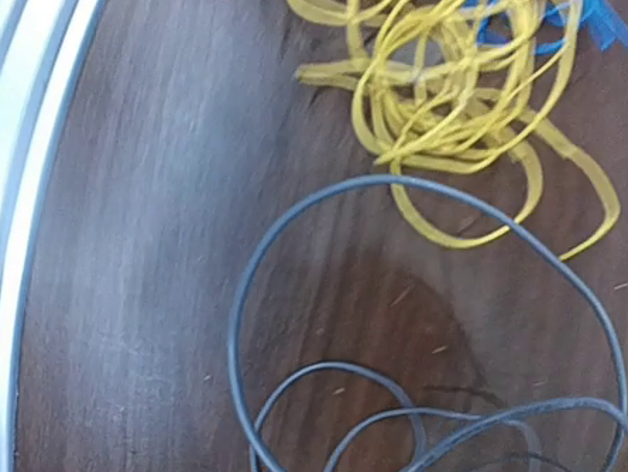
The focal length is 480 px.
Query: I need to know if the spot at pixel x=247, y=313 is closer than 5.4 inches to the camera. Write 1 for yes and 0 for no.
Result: 0
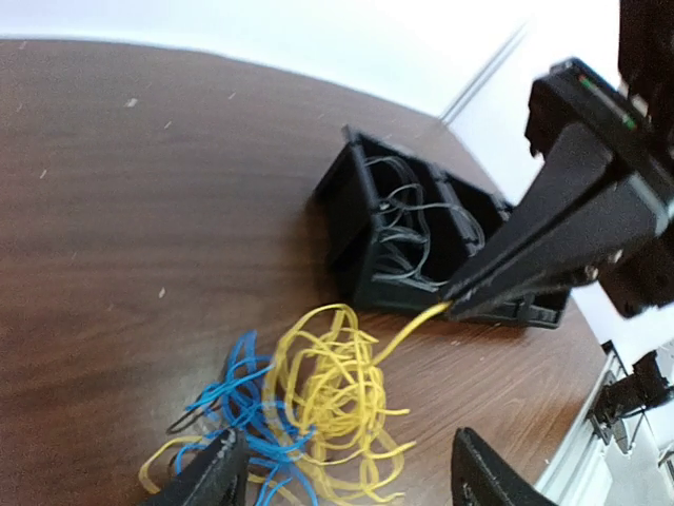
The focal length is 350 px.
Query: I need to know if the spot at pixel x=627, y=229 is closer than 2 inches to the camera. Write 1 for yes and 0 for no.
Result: 0
